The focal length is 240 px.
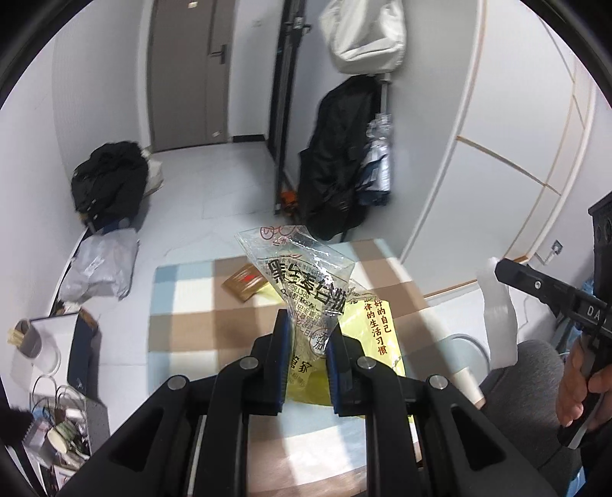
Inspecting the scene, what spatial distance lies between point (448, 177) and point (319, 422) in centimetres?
48.4

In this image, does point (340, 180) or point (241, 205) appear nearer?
point (340, 180)

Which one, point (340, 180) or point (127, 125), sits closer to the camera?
point (340, 180)

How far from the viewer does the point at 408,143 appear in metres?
0.436

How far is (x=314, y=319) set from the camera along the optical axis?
0.106 m

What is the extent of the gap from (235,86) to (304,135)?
4.737 ft

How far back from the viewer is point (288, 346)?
0.093 m

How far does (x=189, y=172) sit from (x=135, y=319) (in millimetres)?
1256

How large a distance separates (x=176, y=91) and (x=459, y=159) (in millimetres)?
2358

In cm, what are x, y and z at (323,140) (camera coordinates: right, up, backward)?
(4.0, 27.5, -48.8)

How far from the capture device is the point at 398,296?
0.368 meters

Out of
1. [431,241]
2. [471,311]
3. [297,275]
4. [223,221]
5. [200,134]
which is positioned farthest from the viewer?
[200,134]

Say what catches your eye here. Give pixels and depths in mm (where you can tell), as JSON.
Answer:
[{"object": "clear printed wrapper", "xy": [302, 275]}, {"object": "checkered desk", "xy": [184, 306], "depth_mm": 304}]

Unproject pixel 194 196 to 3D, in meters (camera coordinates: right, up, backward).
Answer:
(-0.672, 0.391, -1.285)

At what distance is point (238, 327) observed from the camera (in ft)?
0.976

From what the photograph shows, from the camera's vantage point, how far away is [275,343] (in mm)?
88

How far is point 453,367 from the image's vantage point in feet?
0.907

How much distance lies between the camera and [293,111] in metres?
1.036
